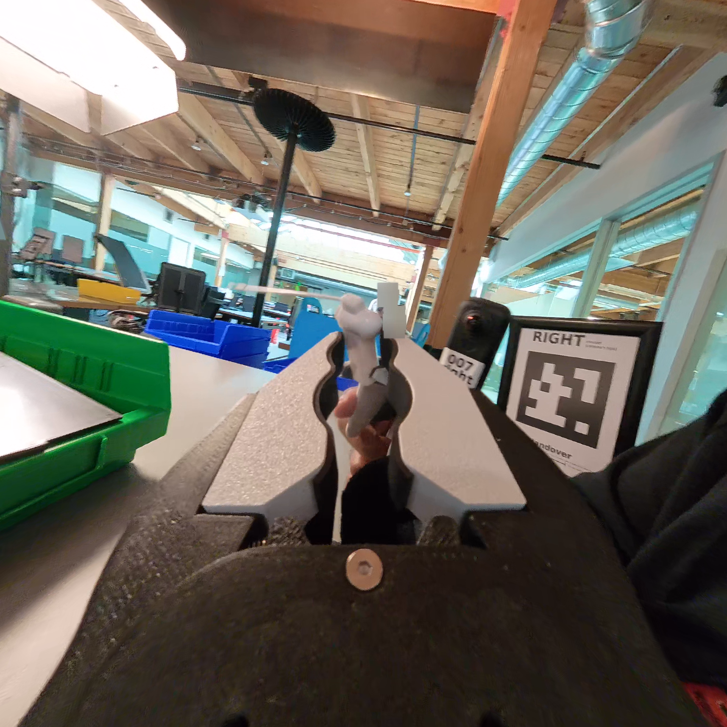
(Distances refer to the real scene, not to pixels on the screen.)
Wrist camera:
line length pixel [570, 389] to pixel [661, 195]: 2.62 m.
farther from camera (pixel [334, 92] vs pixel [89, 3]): Pixel [334, 92].
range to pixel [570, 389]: 0.56 m.
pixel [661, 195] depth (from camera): 2.13 m.
